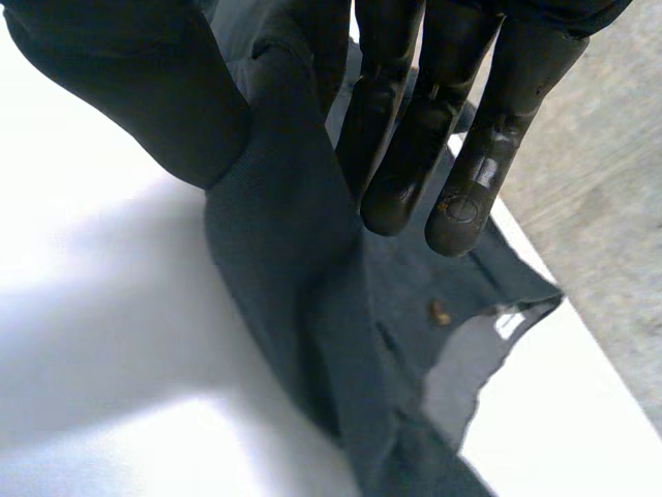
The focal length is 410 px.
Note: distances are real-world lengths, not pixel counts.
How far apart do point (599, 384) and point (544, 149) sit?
1.146 ft

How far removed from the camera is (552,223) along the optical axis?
0.627 meters

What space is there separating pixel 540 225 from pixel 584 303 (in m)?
0.133

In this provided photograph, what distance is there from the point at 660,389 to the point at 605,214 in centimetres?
24.6

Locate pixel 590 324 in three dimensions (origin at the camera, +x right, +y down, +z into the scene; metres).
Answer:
(0.387, 0.117, 0.594)

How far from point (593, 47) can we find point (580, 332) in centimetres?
41.7

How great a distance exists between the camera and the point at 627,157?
0.565m

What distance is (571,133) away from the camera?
610 mm

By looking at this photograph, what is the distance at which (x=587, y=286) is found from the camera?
597 mm

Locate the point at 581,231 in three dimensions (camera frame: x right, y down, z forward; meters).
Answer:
(0.379, -0.020, 0.602)

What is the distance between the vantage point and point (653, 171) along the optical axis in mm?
547

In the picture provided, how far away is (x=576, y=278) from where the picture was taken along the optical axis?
0.606 m

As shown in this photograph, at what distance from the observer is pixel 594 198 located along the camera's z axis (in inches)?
23.28

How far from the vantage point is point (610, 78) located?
577 millimetres

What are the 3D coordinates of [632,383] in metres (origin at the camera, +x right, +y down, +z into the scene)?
(0.425, 0.193, 0.562)

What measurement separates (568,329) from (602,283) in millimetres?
92

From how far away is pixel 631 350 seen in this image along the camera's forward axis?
1.848 ft

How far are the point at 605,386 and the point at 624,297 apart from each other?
0.128m
